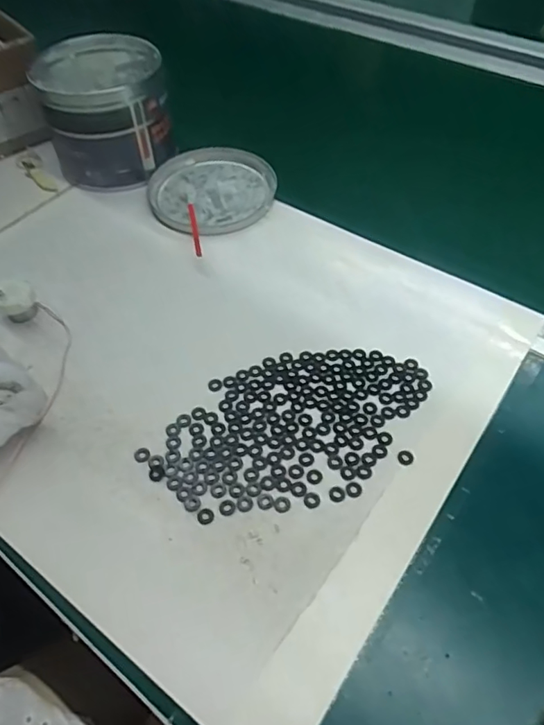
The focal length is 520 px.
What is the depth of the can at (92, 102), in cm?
55.1
